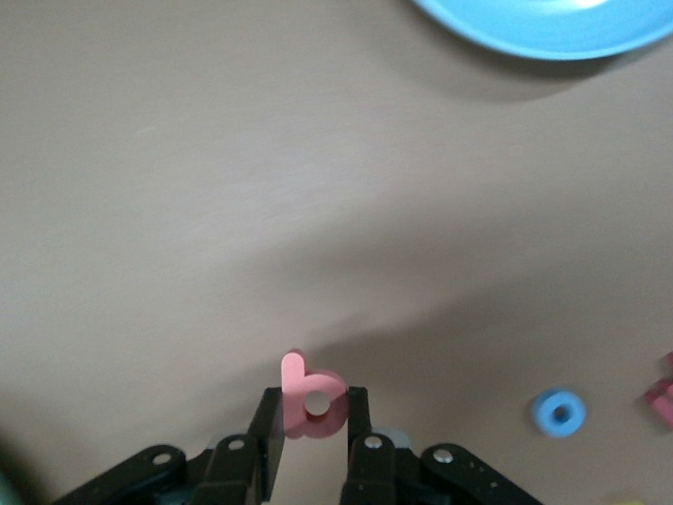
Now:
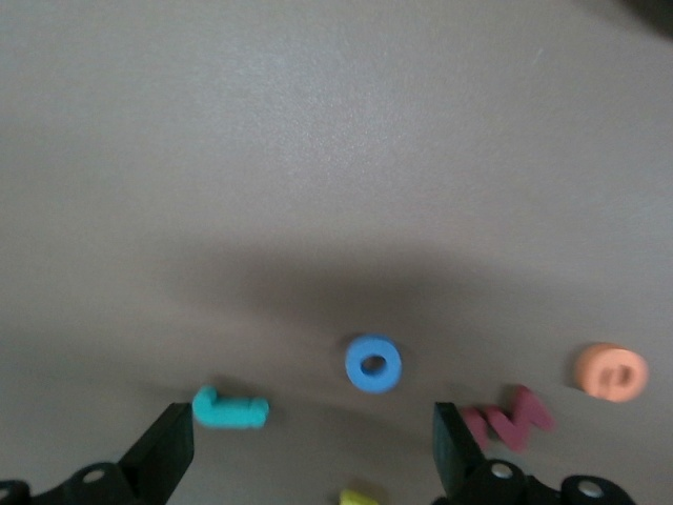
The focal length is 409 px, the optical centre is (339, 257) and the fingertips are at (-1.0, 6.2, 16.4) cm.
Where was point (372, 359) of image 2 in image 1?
[554, 409]
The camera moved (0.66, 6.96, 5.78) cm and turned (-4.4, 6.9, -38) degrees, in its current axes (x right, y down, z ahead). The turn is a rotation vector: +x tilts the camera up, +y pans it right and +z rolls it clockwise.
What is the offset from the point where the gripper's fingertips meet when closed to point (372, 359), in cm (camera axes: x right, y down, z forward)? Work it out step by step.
In image 1: (554, 409)
Lens distortion: small
Corrected for the turn = (554, 409) rotated by (4.4, -6.9, 38) degrees = (375, 448)
Parallax in y = 448 - 359 = 89 px
Pixels from centre = 448 - 257 = 191 px
Depth = (focal length * move down - pixels from centre * move ahead) / parallax = (409 * 6.96 - 191 * 5.78) / 89 = (2846.64 - 1103.98) / 89 = 1742.66 / 89 = 19.6 cm
Right of the camera = (x - centre x) * depth / focal length = (372 - 339) * 19.6 / 409 = 1.6 cm
Down from the camera = (y - centre y) * depth / focal length = (359 - 257) * 19.6 / 409 = 4.9 cm
Offset = (right, down, depth) - fingertips = (1.6, 4.9, 19.6) - (-1.0, 6.2, 16.4) = (2.6, -1.3, 3.2) cm
Between the fingers? no
